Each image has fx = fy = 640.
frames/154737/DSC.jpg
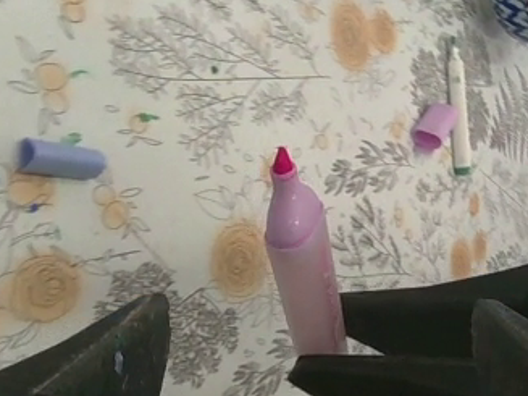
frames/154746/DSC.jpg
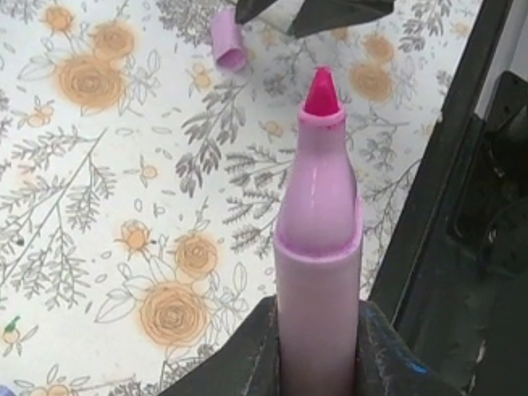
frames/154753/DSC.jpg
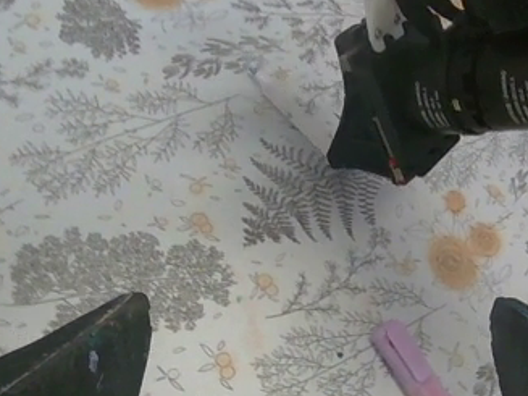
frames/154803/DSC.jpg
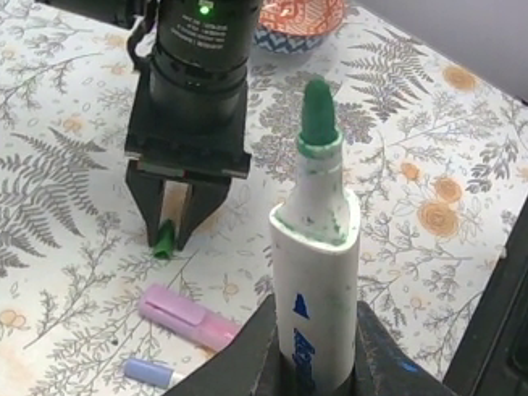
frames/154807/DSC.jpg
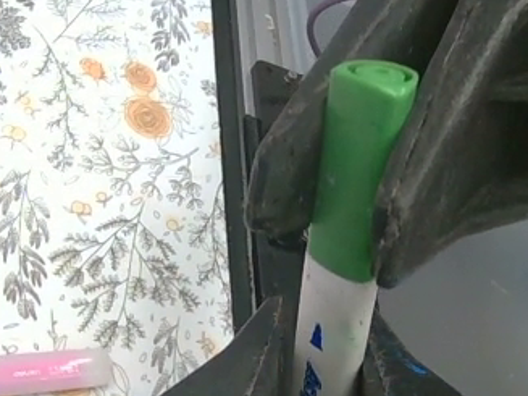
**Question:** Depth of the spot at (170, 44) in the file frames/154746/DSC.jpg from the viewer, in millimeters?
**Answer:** Roughly 481 mm from the viewpoint.

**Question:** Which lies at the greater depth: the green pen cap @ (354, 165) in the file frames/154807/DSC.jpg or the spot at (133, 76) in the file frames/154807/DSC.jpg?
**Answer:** The spot at (133, 76) in the file frames/154807/DSC.jpg is more distant.

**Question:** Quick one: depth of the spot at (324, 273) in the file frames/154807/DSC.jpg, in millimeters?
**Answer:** The depth is 92 mm.

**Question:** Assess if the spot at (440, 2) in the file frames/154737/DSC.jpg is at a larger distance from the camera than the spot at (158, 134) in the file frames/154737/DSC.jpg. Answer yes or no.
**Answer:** yes

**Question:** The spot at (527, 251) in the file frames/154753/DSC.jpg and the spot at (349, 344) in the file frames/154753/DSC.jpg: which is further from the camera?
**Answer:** The spot at (527, 251) in the file frames/154753/DSC.jpg is farther.

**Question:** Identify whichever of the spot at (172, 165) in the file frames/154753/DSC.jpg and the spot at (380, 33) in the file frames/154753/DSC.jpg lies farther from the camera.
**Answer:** The spot at (172, 165) in the file frames/154753/DSC.jpg is the more distant one.

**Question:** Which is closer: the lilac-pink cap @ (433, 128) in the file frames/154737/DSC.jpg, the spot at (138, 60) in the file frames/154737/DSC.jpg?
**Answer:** Should be the spot at (138, 60) in the file frames/154737/DSC.jpg.

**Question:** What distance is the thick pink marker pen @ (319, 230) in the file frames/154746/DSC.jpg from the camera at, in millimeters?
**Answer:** Approximately 96 mm.

